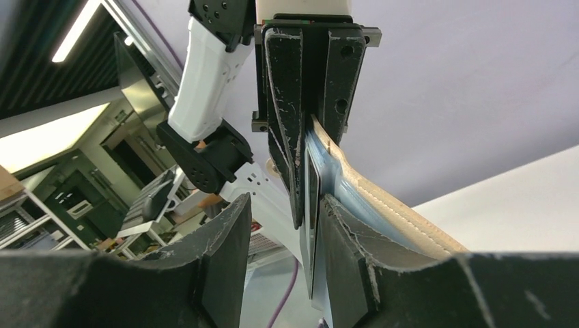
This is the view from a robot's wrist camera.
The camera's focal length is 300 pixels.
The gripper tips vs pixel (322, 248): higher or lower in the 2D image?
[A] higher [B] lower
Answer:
[A]
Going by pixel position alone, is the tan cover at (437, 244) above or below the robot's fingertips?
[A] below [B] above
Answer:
[A]
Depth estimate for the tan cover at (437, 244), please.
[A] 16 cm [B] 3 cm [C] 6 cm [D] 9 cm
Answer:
[D]
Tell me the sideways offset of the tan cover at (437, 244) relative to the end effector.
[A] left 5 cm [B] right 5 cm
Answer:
[B]
